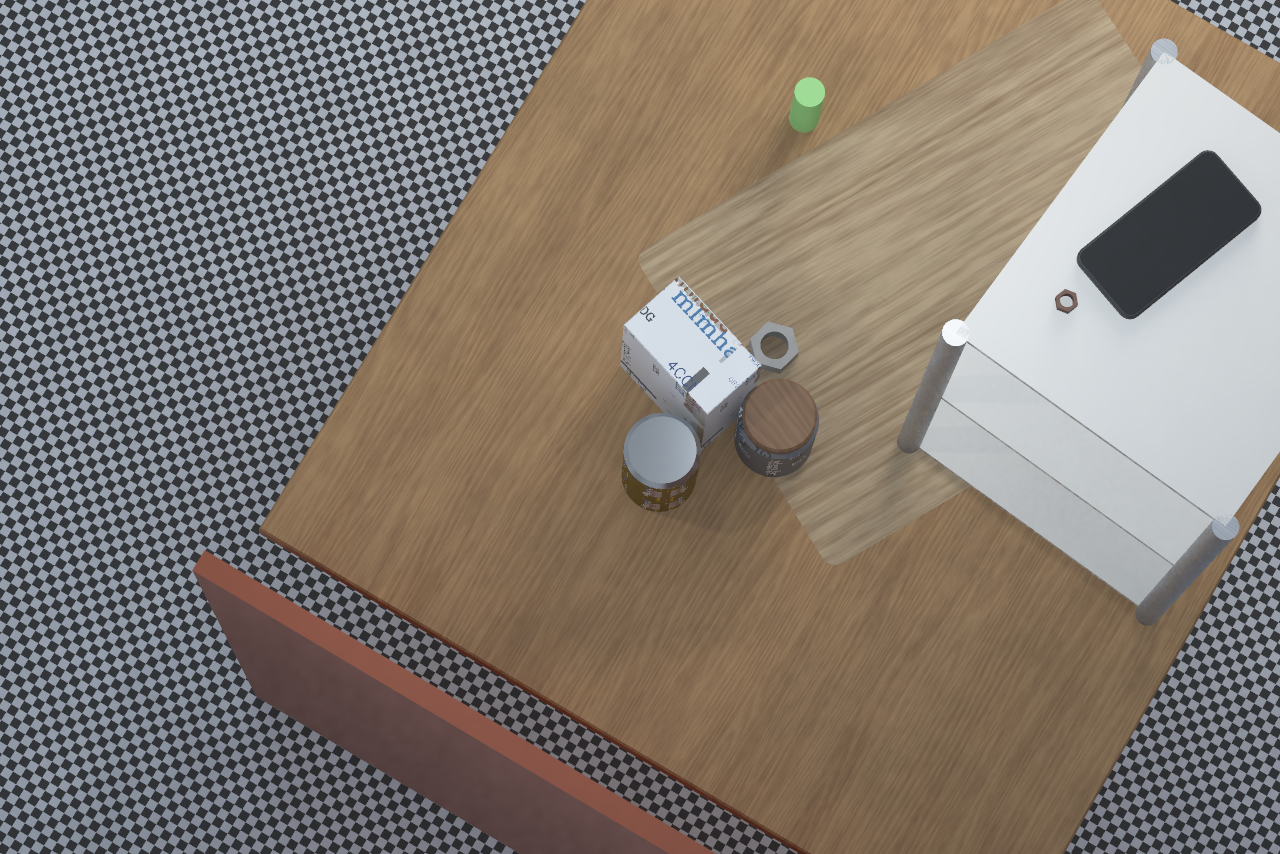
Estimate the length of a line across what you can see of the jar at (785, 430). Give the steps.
True span ≈ 6.7 cm
Opposite edges: (738, 416), (814, 439)
Span in pixels = √((814 - 738)² + (439 - 416)²) = 79 px
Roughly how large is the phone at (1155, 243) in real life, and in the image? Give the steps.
True span ≈ 14.2 cm
Opposite edges: (1099, 290), (1237, 178)
Span in pixels = √((1237 - 1099)² + (290 - 178)²) = 178 px
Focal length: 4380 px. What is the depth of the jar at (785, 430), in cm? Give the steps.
Distance = focal length · true span / span in pixels = 4380 · 6.7 / 79 = 371.5 cm
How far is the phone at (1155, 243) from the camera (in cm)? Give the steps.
Distance = focal length · true span / span in pixels = 4380 · 14.2 / 178 = 349.4 cm
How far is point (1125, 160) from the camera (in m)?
3.436
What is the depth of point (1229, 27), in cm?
464.0
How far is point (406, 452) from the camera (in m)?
3.840
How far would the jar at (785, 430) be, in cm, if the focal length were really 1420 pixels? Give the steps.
Distance = focal length · true span / span in pixels = 1420 · 6.7 / 79 = 120.4 cm
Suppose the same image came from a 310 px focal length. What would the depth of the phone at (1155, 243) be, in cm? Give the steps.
Distance = focal length · true span / span in pixels = 310 · 14.2 / 178 = 24.7 cm
